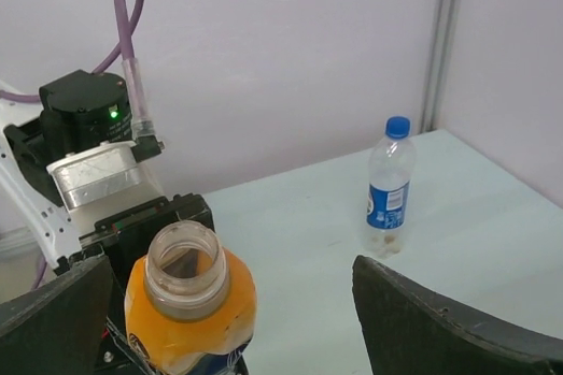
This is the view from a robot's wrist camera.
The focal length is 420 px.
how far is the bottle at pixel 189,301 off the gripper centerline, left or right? 16 mm to the left
